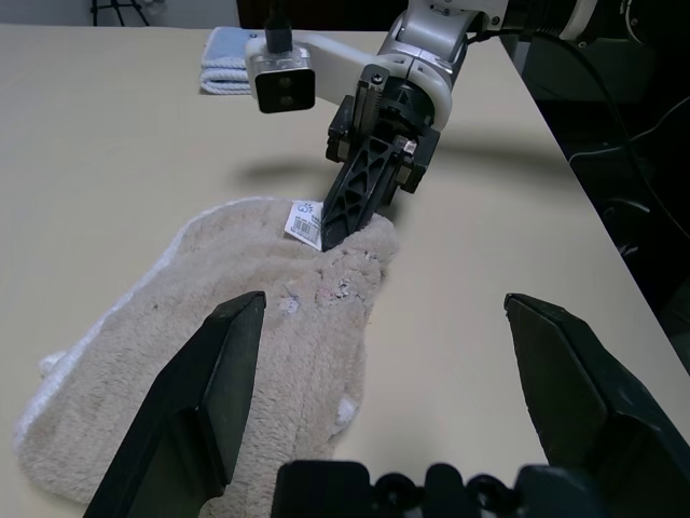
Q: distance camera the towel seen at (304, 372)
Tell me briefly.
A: It's about 21cm away.
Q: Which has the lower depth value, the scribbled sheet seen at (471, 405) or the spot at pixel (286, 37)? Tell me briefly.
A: I can't tell, because I don't see any scribbled sheet.
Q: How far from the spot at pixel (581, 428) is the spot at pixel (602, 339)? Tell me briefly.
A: Best guess: 19cm.
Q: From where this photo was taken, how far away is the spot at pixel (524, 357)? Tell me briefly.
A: About 11cm.
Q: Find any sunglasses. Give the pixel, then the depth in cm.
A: The camera can't see the sunglasses from here.
